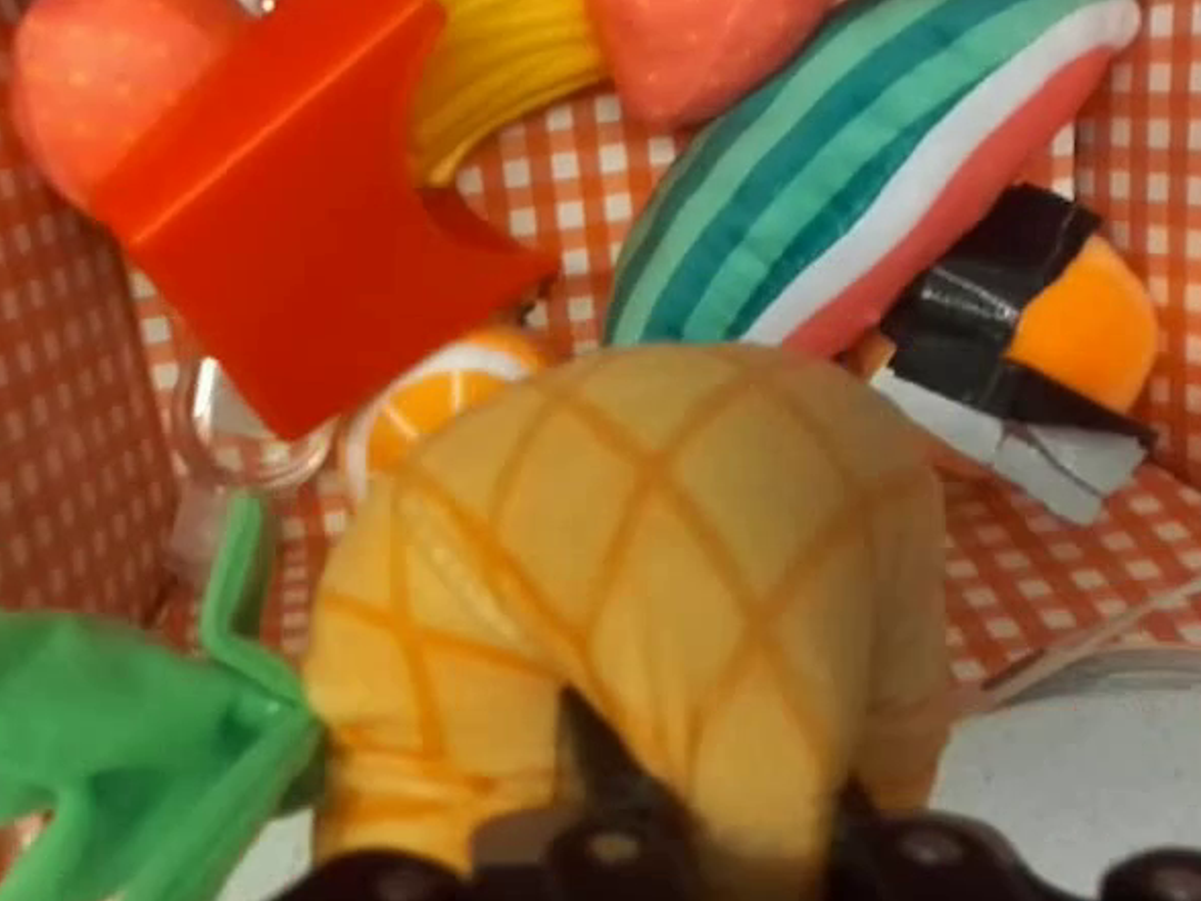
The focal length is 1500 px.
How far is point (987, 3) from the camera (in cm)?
24.6
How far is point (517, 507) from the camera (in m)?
0.16
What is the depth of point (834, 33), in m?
0.26
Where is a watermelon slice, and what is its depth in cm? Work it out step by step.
Location: (881, 150)
Edge pixels: (778, 74), (949, 245)
Apparent size = √((949 − 778)² + (245 − 74)²) = 242 px
Real size ≈ 4.2 cm
Depth = focal length × real size / apparent size = 1500 × 4.2 / 242 = 26.0 cm
